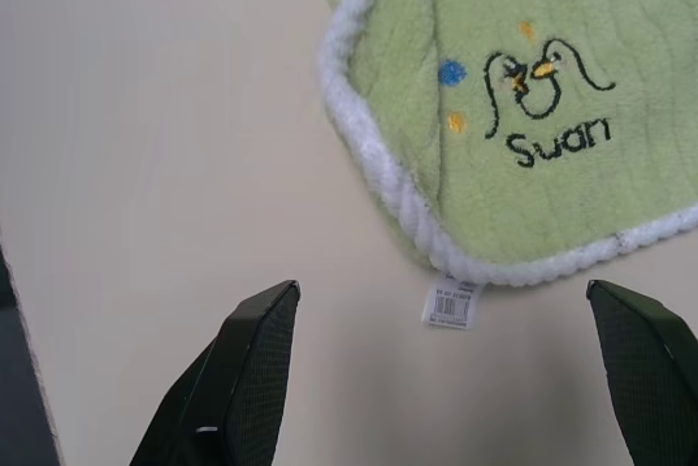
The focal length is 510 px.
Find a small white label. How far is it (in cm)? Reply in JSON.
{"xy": [450, 305], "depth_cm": 20.5}
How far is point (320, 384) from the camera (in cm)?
20.3
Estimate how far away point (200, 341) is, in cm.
20.1
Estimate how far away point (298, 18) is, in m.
0.202
